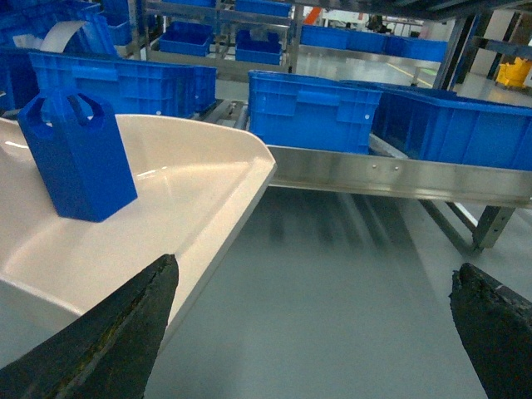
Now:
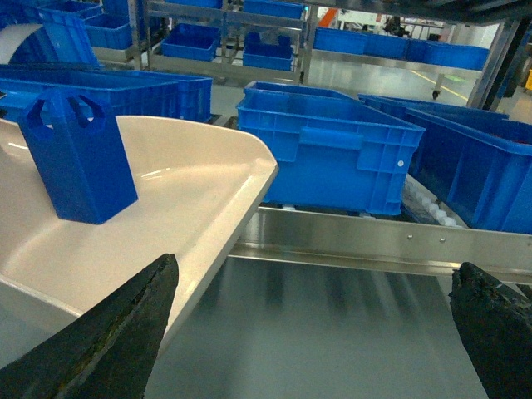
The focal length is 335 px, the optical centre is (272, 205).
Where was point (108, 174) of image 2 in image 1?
moved
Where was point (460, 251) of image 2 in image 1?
[409, 177]
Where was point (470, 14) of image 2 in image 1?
[428, 13]
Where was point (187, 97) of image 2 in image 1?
[201, 80]
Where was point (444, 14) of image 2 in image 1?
[408, 12]
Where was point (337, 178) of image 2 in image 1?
[323, 128]
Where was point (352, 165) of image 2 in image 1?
[333, 117]
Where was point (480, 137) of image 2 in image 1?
[422, 98]
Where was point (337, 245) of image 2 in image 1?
[323, 174]
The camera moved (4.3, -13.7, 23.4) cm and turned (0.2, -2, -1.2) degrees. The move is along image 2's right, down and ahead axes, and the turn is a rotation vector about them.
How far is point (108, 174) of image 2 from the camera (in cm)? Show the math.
Match in image 1: it moved, so can't triangulate
Depth ≈ 25.6 cm
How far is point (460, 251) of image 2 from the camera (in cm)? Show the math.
Match in image 1: (409, 177)
Lens distortion: small
With the camera's turn undone = (409, 177) rotated by (-0.2, 2, 1.2) degrees = (423, 181)
Disparity in y = 181 − 251 = -70 px
Pixels from centre = 181 − 205 = -24 px
Depth = (focal length × move down − pixels from centre × move ahead) ÷ disparity = (335 × (-13.7) − (-24) × 23.4) ÷ (-70) = (-4589.5 − (-561.6)) ÷ (-70) = -4027.9 ÷ (-70) = 57.5 cm
